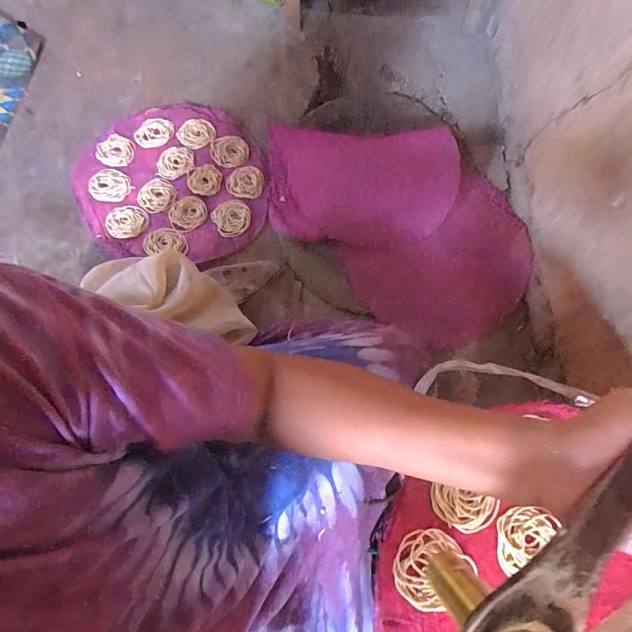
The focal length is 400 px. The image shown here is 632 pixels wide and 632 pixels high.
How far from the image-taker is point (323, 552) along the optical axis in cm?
47.9

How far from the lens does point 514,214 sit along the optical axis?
775mm

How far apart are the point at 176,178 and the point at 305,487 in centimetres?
59.5

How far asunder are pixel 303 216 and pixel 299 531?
524 mm

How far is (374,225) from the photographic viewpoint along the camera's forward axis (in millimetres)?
749

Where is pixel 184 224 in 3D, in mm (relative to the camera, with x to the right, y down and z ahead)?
(-239, -166, 727)

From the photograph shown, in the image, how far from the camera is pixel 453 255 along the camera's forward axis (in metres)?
0.756

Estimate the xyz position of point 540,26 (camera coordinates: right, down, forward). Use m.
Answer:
(0.431, -0.557, 0.768)

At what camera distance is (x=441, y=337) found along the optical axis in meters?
0.729

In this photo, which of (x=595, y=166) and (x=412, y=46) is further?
(x=412, y=46)

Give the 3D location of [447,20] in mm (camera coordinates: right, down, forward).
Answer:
(305, -683, 925)

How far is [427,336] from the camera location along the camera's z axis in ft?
2.391

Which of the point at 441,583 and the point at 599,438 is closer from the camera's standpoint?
the point at 599,438

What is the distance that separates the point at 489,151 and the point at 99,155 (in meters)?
0.778

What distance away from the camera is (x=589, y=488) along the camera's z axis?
0.811ft

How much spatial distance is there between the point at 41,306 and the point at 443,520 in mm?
377

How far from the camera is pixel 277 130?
768mm

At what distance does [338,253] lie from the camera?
2.433 ft

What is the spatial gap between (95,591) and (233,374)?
15.4 centimetres

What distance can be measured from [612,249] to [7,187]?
39.82 inches

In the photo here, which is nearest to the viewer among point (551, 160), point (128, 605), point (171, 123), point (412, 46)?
point (128, 605)

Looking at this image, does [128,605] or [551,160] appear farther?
[551,160]

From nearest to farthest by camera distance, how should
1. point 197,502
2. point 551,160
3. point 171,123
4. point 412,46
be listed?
point 197,502
point 551,160
point 171,123
point 412,46
